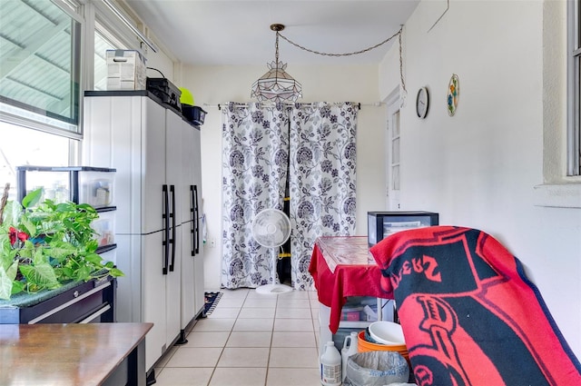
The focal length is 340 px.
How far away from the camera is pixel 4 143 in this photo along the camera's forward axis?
187 cm

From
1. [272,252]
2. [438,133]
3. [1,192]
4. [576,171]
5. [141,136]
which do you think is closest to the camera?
[576,171]

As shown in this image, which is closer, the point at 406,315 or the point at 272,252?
the point at 406,315

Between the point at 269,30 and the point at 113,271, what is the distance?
2.75m

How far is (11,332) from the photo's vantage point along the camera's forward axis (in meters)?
1.11

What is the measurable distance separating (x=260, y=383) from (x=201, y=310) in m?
1.30

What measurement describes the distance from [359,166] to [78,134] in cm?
311

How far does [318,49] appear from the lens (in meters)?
3.88

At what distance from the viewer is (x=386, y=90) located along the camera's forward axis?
4.06 meters

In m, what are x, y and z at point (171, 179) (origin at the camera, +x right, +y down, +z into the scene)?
(-0.91, -0.10, 2.59)

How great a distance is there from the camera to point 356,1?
114 inches

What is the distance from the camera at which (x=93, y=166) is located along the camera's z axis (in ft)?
7.27

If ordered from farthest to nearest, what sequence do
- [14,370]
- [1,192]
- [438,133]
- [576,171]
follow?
[438,133]
[1,192]
[576,171]
[14,370]

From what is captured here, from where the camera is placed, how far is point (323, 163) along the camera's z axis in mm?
4250

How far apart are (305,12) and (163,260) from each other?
243 centimetres

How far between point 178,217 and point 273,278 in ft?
6.03

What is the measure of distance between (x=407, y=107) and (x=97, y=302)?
2993 mm

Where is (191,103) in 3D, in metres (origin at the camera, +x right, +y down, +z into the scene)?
(-0.99, -0.89, 3.38)

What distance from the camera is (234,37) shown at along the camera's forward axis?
356 centimetres

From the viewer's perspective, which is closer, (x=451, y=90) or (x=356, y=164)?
(x=451, y=90)

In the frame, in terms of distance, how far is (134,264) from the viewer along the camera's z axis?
217 centimetres

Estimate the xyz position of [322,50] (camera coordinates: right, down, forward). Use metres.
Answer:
(0.37, -1.64, 3.91)

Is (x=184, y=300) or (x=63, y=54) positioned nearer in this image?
(x=63, y=54)
